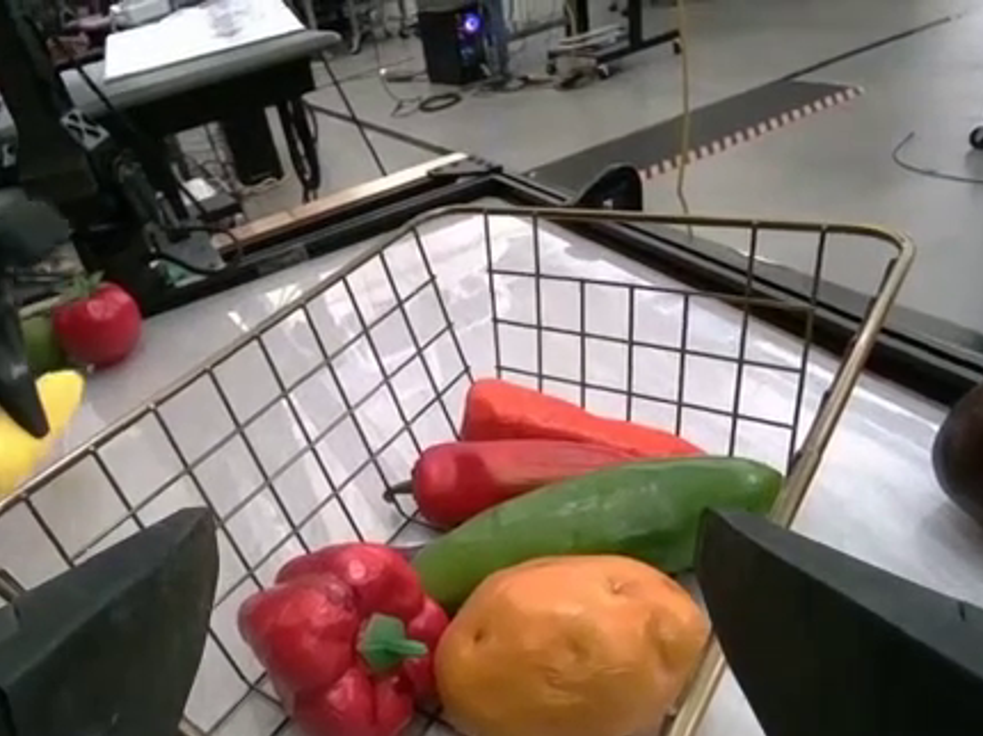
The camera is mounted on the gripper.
**Question:** How far should I advance the hand so its fingertips are level with the green cucumber located at [609, 515]? A rough figure will do.
**Answer:** 17 centimeters

**Question:** Are the gripper fingertips closer than 10 centimeters to the red pepper located at [346, 641]?
**Answer:** nope

**Question:** Is the tool tip left of the green cucumber located at [609, 515]?
**Answer:** yep

